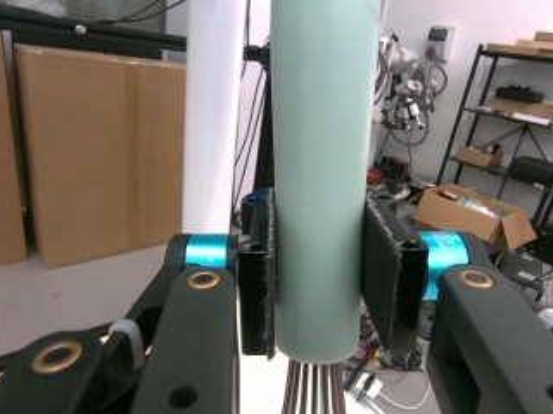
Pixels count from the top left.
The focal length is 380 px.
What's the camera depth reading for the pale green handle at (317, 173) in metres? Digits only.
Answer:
0.09
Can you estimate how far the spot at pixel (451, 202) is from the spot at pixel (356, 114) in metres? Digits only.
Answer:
2.56
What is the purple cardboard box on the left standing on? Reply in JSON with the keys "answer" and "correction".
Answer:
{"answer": "a light grey surface", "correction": "The cardboard box on the left is brown, not purple."}
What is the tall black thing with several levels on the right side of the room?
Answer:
A shelving unit
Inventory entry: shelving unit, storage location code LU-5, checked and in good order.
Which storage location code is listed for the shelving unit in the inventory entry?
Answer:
The storage location code listed is LU-5.
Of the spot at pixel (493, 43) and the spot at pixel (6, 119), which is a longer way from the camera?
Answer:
spot at pixel (493, 43)
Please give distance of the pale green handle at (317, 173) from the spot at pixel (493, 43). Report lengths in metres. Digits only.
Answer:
3.19
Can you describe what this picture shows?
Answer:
A black gripper holds the pale green handle of a utensil with metal wires at its end, in a cluttered room with cardboard boxes, cables and a black shelving unit.
